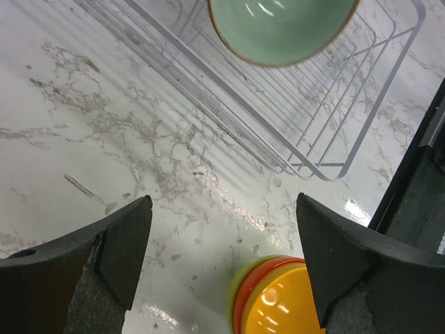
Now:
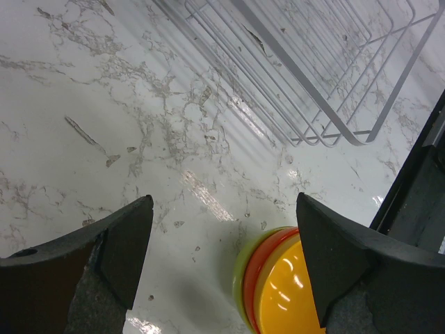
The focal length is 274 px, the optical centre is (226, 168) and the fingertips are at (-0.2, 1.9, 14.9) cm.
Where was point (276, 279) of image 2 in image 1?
[264, 306]
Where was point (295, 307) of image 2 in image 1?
[283, 329]
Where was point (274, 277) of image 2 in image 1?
[262, 304]
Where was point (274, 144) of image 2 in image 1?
[262, 170]
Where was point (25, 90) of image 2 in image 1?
[27, 156]
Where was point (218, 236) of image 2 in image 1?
[213, 263]
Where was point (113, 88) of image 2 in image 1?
[105, 141]
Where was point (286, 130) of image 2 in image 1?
[271, 156]
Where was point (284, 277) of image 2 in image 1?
[271, 304]
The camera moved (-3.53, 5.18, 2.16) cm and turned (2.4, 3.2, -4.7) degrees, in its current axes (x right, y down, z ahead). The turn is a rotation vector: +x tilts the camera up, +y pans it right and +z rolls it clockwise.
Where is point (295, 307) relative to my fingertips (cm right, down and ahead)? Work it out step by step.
Same point in image 1: (283, 329)
Lens distortion: small
Corrected for the turn = (283, 329) rotated by (-2.4, -3.2, 4.7) degrees = (254, 347)
Shift in x = 254 - 295 = -41 px
Pixels from centre = 254 - 226 = 28 px
Depth = (focal length × move right - pixels from centre × move ahead) / shift = (274 × (-3.53) - 28 × 2.16) / (-41) = (-967.22 - 60.48) / (-41) = -1027.7 / (-41) = 25.1 cm
Right of the camera ≈ 6.4 cm
Down from the camera ≈ 12.9 cm
From the fingertips = (right, down, depth) - fingertips = (6.4, 12.9, 25.1) - (-0.2, 1.9, 14.9) = (6.6, 11.0, 10.2) cm
Would the fingertips close on that exact spot? no
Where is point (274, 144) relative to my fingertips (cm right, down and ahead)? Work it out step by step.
Same point in image 1: (262, 170)
Lens distortion: small
Corrected for the turn = (262, 170) rotated by (-2.4, -3.2, 4.7) degrees = (246, 184)
Shift in y = 184 - 144 = 40 px
Pixels from centre = 184 - 168 = 16 px
Depth = (focal length × move down - pixels from centre × move ahead) / shift = (274 × 5.18 - 16 × 2.16) / 40 = (1419.32 - 34.56) / 40 = 1384.76 / 40 = 34.6 cm
Right of the camera = (x - centre x) × depth / focal length = (274 - 226) × 34.6 / 274 = 6.1 cm
Down from the camera = (y - centre y) × depth / focal length = (144 - 168) × 34.6 / 274 = -3.0 cm
From the fingertips = (right, down, depth) - fingertips = (6.1, -3.0, 34.6) - (-0.2, 1.9, 14.9) = (6.3, -4.9, 19.7) cm
Would the fingertips close on that exact spot? no
